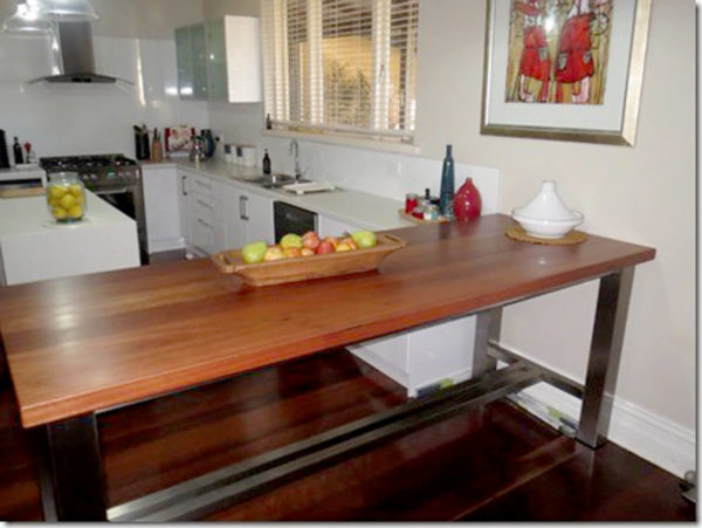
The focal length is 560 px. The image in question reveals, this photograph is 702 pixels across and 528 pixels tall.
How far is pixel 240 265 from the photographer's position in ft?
5.49

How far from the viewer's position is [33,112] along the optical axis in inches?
197

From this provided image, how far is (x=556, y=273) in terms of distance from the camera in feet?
6.13

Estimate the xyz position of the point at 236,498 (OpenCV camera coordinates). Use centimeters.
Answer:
(-33, 69, 165)

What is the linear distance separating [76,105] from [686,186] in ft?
16.4

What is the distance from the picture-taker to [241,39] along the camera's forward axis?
4496 millimetres

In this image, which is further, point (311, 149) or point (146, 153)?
point (146, 153)

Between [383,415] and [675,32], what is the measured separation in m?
1.71

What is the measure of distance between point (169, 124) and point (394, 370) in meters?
3.87

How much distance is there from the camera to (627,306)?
7.55 ft

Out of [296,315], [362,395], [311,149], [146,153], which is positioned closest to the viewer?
[296,315]

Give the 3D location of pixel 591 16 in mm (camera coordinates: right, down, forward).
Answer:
(959, -985, 2250)

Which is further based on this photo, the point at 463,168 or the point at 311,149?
the point at 311,149

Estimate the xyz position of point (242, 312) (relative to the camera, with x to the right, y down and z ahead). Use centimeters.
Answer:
(-29, 13, 151)

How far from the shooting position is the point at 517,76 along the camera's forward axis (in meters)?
2.58

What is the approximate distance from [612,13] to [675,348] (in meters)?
1.33

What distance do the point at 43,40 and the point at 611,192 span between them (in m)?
4.85

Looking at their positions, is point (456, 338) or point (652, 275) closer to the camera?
point (652, 275)

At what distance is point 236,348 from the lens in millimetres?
1286

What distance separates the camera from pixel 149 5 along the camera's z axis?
5262mm

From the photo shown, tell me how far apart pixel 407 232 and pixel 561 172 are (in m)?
0.74

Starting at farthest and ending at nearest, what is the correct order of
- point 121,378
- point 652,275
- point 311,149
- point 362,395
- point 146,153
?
point 146,153 → point 311,149 → point 362,395 → point 652,275 → point 121,378

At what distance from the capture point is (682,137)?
2037 mm
